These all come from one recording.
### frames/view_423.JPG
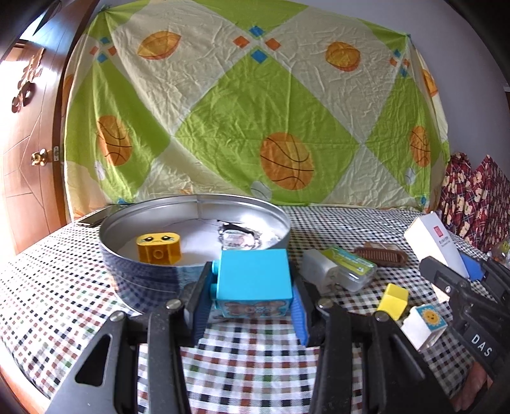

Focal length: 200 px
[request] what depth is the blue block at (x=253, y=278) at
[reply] Approx. 9.4 centimetres.
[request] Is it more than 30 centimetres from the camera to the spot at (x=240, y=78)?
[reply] Yes.
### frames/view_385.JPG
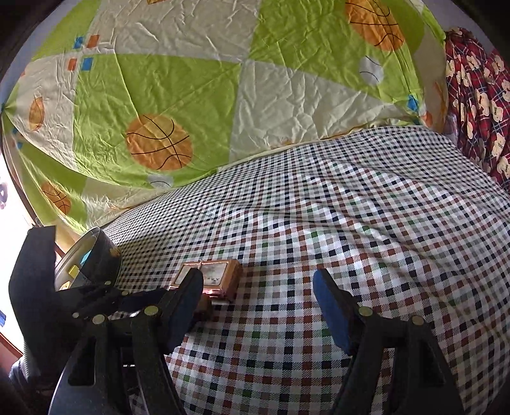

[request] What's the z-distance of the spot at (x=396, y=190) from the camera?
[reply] Approx. 19.6 centimetres.
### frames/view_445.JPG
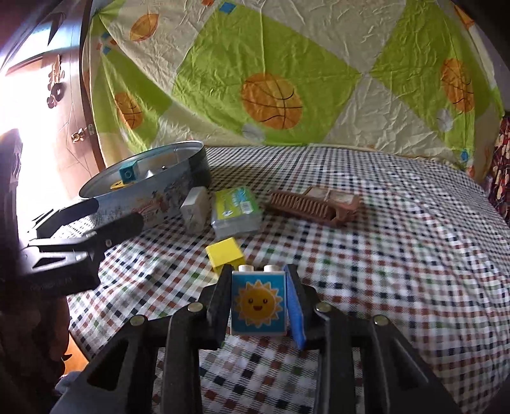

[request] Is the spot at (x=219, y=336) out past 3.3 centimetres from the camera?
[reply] Yes.
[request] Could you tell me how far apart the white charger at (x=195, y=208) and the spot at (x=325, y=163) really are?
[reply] Approx. 29.2 centimetres.
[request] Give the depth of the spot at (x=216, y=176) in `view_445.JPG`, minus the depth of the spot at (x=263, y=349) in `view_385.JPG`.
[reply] 24.1 centimetres.
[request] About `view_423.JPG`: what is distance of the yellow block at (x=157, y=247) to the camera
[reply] Approx. 23.3 centimetres.
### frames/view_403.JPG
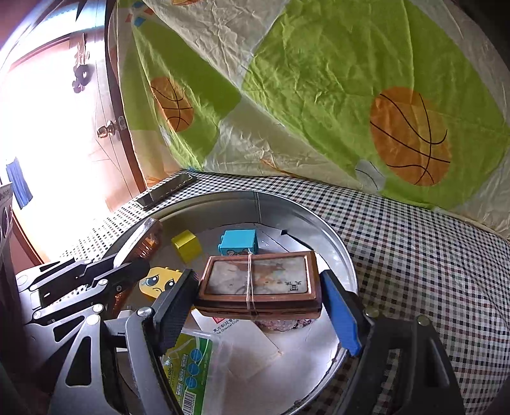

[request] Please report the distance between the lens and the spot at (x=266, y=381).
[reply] Approx. 11.7 centimetres.
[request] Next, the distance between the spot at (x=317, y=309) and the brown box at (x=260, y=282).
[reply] Approx. 3.6 centimetres.
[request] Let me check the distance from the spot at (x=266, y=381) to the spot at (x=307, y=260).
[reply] Approx. 10.7 centimetres.
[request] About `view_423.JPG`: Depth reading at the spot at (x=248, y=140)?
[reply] Approx. 48.0 centimetres.
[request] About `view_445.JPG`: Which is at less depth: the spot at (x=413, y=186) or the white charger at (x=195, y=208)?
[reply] The white charger at (x=195, y=208).
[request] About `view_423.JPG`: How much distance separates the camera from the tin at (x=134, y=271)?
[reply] Approx. 13.7 centimetres.
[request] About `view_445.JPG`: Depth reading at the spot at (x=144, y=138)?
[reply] Approx. 56.7 centimetres.
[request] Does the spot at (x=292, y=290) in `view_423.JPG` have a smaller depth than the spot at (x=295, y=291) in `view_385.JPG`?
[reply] Yes.
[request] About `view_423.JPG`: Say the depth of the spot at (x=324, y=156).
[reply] Approx. 50.3 centimetres.
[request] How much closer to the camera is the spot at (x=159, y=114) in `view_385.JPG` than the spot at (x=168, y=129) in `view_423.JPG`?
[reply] 13.9 centimetres.
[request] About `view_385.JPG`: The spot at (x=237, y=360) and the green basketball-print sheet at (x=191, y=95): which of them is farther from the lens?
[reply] The green basketball-print sheet at (x=191, y=95).
